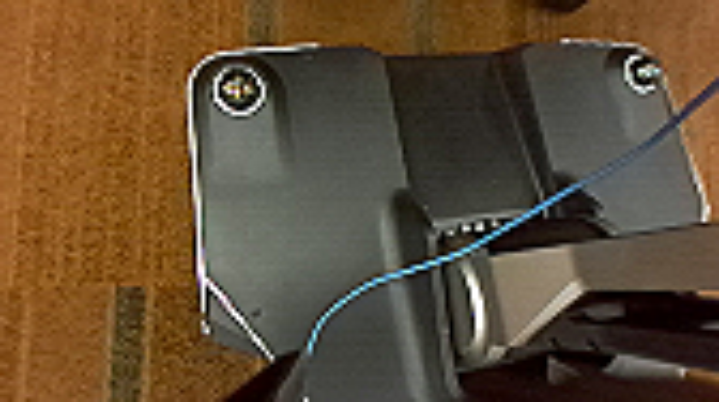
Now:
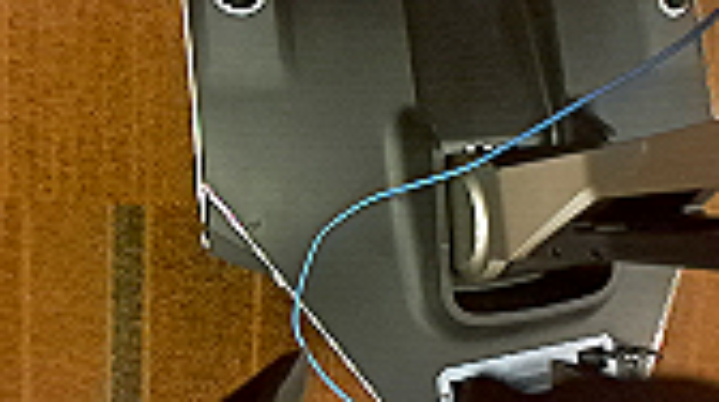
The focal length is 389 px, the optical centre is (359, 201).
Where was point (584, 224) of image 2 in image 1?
[578, 313]
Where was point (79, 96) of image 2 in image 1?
[87, 184]
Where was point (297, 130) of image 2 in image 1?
[295, 218]
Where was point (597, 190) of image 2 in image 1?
[584, 283]
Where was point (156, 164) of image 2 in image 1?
[159, 246]
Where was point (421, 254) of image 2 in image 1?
[422, 337]
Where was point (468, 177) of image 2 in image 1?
[463, 262]
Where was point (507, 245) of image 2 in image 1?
[505, 331]
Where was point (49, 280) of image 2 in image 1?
[46, 369]
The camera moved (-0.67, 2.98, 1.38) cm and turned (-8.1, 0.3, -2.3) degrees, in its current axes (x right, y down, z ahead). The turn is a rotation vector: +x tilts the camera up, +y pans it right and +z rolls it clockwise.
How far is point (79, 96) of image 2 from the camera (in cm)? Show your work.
Match in image 1: (87, 184)
Lens distortion: small
Without the rotation = (87, 184) rotated by (8.1, -0.3, 2.3) degrees = (81, 117)
Disparity in y = 117 − 96 = 21 px
Pixels from centre = 117 − 201 = -84 px
Depth = (focal length × move down − pixels from centre × move ahead) ÷ disparity = (389 × 2.98 − (-84) × 1.38) ÷ 21 = (1159.22 − (-115.92)) ÷ 21 = 1275.14 ÷ 21 = 60.7 cm
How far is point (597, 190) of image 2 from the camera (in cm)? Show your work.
Match in image 1: (584, 283)
Lens distortion: small
Without the rotation = (584, 283) rotated by (8.1, -0.3, 2.3) degrees = (574, 235)
Disparity in y = 235 − 190 = 45 px
Pixels from centre = 235 − 201 = 34 px
Depth = (focal length × move down − pixels from centre × move ahead) ÷ disparity = (389 × 2.98 − 34 × 1.38) ÷ 45 = (1159.22 − 46.92) ÷ 45 = 1112.3 ÷ 45 = 24.7 cm
